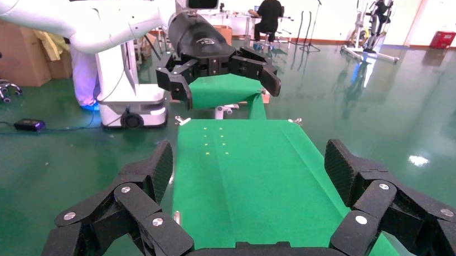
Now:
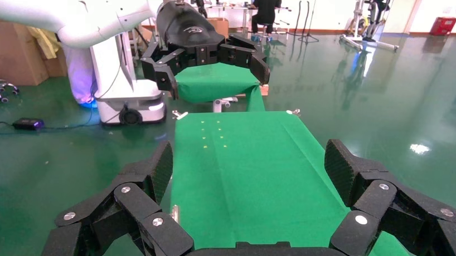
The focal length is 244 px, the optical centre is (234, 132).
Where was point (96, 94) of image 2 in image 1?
[99, 97]
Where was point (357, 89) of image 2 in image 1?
[357, 99]
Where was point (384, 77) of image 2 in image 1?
[384, 88]
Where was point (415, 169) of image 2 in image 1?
[413, 180]
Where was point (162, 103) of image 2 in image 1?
[164, 108]
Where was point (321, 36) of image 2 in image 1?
[323, 46]
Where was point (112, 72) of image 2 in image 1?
[115, 76]
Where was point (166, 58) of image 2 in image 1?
[180, 69]
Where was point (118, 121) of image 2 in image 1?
[119, 124]
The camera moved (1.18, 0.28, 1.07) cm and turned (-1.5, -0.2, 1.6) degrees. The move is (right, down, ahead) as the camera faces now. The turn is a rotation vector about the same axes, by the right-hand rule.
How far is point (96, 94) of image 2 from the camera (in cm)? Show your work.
In image 1: (99, 97)
Lens distortion: small
With the camera's turn undone = (99, 97) rotated by (1.5, 0.2, -1.6) degrees = (99, 94)
Parallax in x = 99 - 96 = 3 px, too small to triangulate
Depth: about 183.4 cm
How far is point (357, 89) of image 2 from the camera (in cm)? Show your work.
In image 1: (357, 99)
Lens distortion: small
With the camera's turn undone = (357, 99) rotated by (1.5, 0.2, -1.6) degrees = (358, 89)
Parallax in x = 358 - 357 = 1 px, too small to triangulate
Depth: about 281.5 cm
